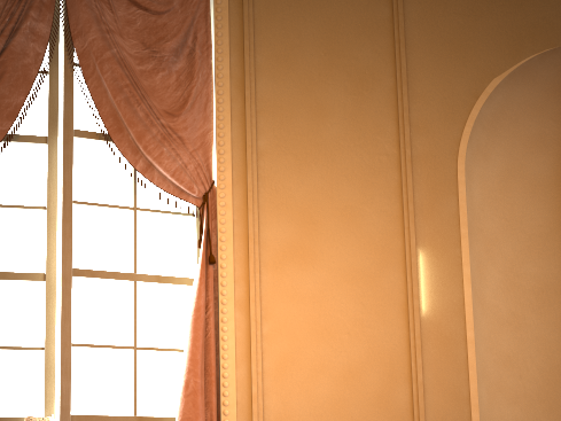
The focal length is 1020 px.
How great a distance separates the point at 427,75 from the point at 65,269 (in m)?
1.74

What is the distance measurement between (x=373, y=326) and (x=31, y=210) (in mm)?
1558

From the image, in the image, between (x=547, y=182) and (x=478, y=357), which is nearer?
(x=478, y=357)

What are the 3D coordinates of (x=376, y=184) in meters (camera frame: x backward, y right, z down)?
(-4.37, 0.41, -0.11)

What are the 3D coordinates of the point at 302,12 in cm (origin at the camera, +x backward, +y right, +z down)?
(-465, 9, -87)

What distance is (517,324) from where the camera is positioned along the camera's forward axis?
440 cm

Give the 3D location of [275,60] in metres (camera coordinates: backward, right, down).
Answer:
(-4.58, -0.02, -0.65)

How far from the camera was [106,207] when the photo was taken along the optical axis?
443cm

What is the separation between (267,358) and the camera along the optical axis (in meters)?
4.17

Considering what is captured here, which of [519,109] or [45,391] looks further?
[519,109]

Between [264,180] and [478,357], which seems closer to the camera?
[478,357]

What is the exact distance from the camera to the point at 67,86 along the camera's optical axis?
450 cm

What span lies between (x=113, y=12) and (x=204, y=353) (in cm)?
158

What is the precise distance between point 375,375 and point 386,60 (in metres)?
1.38

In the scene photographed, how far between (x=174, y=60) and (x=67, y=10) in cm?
52

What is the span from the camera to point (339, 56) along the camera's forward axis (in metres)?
4.57

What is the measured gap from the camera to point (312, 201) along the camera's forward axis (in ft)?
14.4

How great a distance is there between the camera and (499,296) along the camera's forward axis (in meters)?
4.39

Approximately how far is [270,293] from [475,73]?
127 cm

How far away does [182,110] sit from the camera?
14.6 feet

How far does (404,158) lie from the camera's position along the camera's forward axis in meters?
4.37
